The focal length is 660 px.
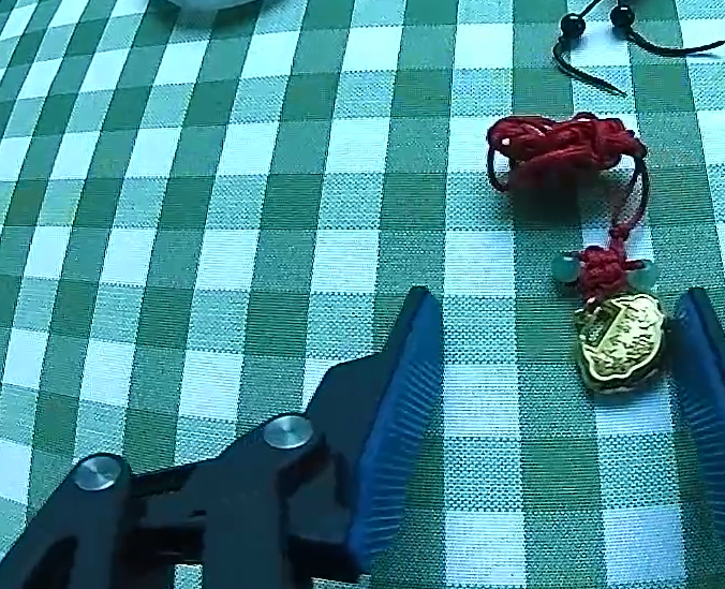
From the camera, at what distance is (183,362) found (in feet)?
0.471

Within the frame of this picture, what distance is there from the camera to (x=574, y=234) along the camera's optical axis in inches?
5.12

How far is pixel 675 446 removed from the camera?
0.365 ft

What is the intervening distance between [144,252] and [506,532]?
0.335 ft

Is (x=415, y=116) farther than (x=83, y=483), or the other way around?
(x=415, y=116)

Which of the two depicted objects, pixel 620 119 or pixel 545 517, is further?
pixel 620 119

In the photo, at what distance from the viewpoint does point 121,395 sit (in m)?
0.145

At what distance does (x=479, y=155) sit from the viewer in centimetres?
14.1

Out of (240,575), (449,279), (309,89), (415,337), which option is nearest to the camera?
(240,575)

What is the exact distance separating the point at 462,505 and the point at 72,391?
9.4cm

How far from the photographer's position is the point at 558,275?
12.7 cm

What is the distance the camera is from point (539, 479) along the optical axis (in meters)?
0.117

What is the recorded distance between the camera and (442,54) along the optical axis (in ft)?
0.502

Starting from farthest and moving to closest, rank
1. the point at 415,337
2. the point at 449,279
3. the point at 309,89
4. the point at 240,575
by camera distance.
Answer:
the point at 309,89, the point at 449,279, the point at 415,337, the point at 240,575

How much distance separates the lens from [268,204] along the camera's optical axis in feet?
0.495

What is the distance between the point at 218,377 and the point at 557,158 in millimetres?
85

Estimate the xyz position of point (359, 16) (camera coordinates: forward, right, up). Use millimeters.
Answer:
(163, -3, 72)

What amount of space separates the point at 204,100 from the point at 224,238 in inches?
1.63

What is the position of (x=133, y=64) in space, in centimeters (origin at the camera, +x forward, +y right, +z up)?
(18.0, -7.1, 6.2)

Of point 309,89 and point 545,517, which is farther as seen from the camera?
point 309,89

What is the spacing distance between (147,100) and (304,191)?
0.197ft

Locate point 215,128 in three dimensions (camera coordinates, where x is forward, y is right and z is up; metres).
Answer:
(0.163, -0.039, 0.040)

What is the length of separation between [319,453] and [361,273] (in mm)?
59
